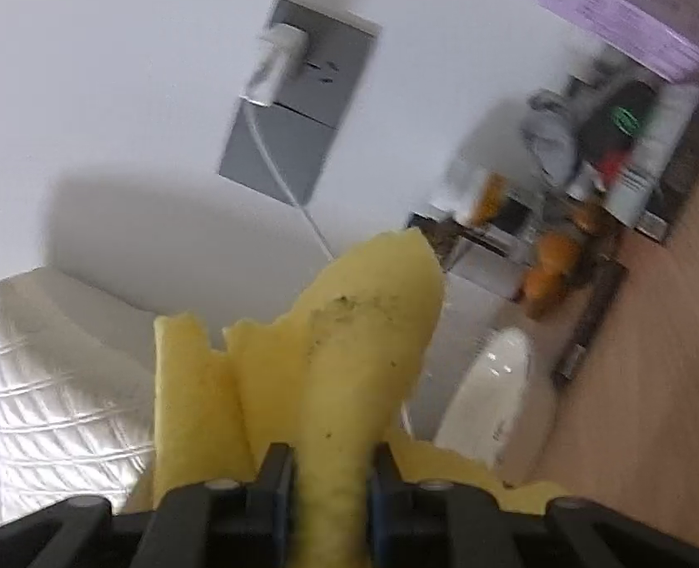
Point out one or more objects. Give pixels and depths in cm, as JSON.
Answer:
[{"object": "grey socket", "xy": [298, 100], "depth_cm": 49.6}, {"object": "purple box", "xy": [631, 0], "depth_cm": 28.6}]

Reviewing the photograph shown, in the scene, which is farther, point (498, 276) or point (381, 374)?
point (498, 276)

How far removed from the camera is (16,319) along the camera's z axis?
608 mm

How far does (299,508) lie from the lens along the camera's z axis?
0.106 metres

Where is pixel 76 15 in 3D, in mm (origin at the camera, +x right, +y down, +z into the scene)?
(-245, -247, 489)

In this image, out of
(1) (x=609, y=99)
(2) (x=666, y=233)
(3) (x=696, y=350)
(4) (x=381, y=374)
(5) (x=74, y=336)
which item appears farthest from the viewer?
(5) (x=74, y=336)

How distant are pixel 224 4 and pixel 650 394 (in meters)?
0.423

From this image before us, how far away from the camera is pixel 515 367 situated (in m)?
0.383

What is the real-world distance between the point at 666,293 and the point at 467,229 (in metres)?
0.216

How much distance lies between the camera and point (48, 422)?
64.1 cm

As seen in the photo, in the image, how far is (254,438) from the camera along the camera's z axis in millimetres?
124

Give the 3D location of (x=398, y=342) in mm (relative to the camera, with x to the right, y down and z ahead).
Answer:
(10, 12, 127)

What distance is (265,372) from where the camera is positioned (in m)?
0.132

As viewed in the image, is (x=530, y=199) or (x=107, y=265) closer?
(x=530, y=199)

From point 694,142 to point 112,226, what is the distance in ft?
1.725

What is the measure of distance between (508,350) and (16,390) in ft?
1.789

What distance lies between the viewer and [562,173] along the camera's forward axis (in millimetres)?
408

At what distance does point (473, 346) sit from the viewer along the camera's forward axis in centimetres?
56.4
